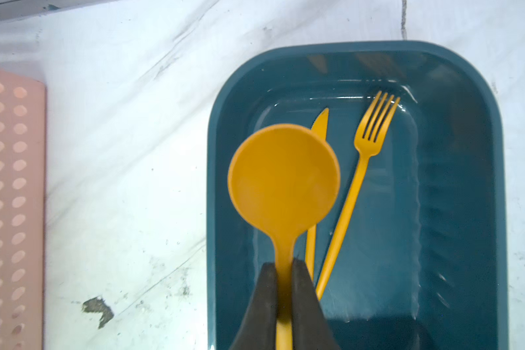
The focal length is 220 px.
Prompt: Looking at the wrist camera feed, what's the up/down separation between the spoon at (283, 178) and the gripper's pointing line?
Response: Up by 41 millimetres

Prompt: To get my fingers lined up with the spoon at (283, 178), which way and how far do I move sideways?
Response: Right by 2 millimetres

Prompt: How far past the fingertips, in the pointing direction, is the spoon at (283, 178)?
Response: 6 millimetres

